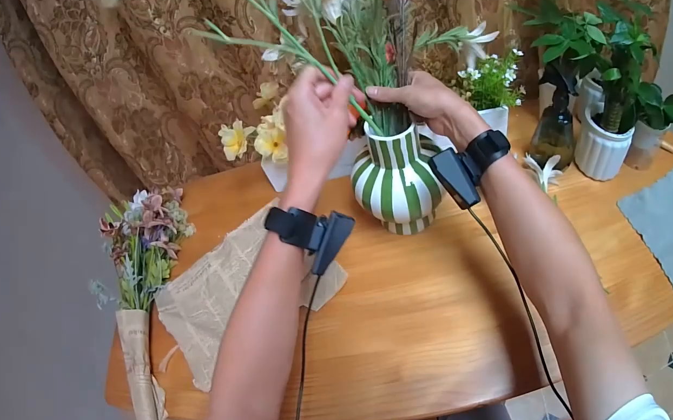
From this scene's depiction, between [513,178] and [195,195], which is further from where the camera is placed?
[195,195]

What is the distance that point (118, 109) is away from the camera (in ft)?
2.967

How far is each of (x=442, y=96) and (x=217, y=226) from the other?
0.561 meters

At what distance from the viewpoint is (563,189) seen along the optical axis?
1.701ft

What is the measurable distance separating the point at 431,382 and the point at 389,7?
1.667ft

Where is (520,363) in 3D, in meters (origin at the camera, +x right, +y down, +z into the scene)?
(0.251, 0.217, 0.378)

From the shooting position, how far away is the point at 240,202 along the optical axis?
0.766 metres

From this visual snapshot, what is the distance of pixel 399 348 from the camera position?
0.439m

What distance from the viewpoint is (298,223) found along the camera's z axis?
32.6 centimetres

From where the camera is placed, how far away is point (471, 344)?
412 mm

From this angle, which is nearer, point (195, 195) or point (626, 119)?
point (626, 119)

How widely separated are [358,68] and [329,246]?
0.241 m

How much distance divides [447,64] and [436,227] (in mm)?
535

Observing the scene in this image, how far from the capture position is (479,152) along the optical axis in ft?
1.094

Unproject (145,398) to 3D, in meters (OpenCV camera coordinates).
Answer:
(-0.350, 0.342, 0.459)

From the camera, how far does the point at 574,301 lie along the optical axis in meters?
0.249

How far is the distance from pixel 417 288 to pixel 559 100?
15.61 inches

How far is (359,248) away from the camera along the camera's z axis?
569 millimetres

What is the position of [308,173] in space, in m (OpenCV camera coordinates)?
(-0.028, -0.036, 0.332)

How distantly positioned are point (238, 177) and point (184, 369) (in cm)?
46.9

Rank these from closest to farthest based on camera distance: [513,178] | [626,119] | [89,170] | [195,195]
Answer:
[513,178], [626,119], [195,195], [89,170]

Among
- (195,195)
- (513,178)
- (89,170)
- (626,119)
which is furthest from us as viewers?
(89,170)
